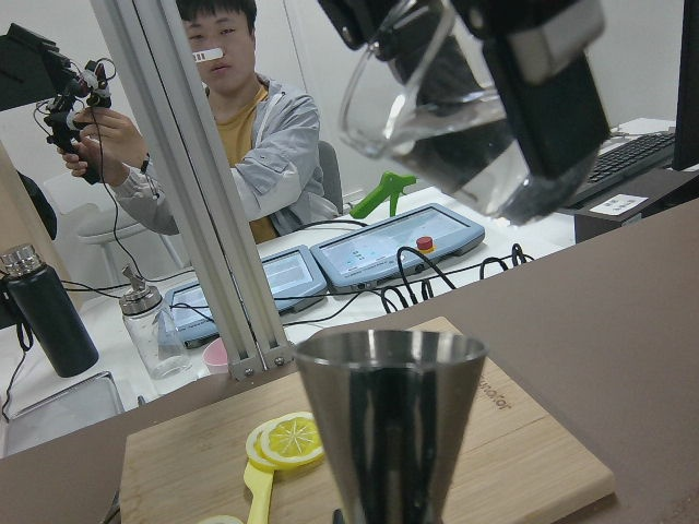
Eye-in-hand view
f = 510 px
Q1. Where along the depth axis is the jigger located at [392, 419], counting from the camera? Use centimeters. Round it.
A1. Estimated at 13 cm.

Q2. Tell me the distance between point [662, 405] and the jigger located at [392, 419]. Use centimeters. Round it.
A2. The distance is about 34 cm.

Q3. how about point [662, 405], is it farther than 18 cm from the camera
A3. Yes

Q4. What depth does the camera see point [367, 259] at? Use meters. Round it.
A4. 0.94 m or so.

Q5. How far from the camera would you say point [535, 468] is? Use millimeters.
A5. 338 mm, roughly.

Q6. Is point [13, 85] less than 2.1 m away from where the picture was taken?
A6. Yes

